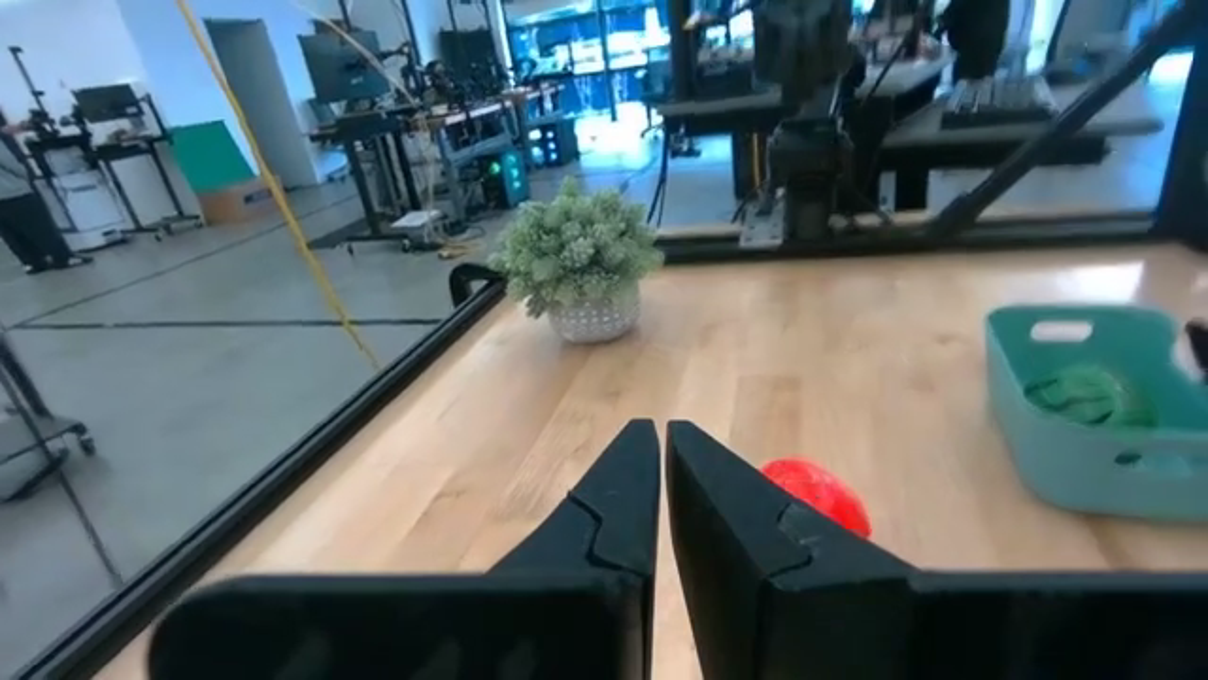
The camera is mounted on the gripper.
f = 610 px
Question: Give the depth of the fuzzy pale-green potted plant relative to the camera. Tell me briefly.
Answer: Close to 51.8 cm.

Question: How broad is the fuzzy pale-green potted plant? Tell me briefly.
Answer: About 12.9 cm, judging by the image.

